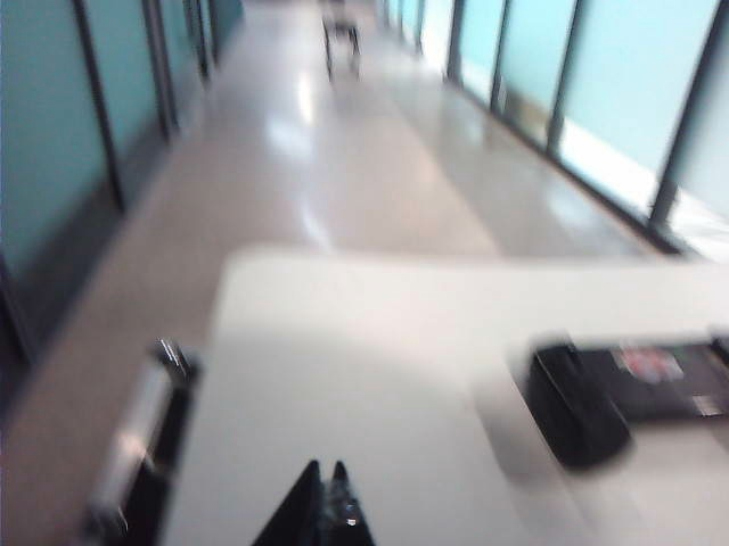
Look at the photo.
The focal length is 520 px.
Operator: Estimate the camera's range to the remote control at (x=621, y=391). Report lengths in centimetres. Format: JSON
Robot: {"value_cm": 39.6}
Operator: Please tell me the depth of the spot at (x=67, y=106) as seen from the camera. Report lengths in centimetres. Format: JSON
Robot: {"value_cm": 176.2}
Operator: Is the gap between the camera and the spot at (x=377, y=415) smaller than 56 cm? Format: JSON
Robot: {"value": true}
